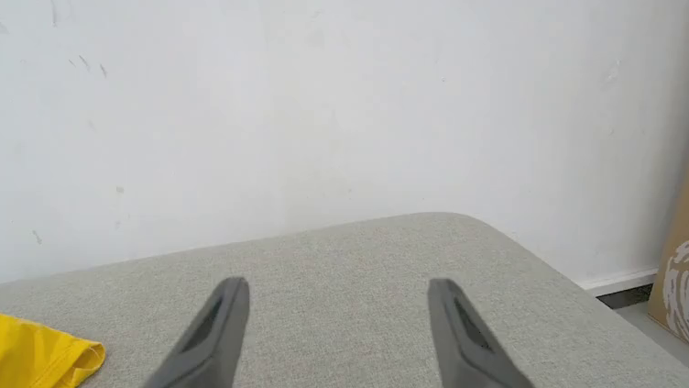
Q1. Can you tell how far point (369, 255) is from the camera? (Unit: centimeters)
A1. 44.9 centimeters

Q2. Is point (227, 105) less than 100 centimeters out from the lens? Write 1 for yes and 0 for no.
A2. 1

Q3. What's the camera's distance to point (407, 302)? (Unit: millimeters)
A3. 363 millimeters

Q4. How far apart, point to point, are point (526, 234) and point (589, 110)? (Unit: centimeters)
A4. 21.8 centimeters

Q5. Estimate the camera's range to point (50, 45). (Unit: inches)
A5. 20.7 inches

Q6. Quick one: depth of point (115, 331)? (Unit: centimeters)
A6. 34.5 centimeters

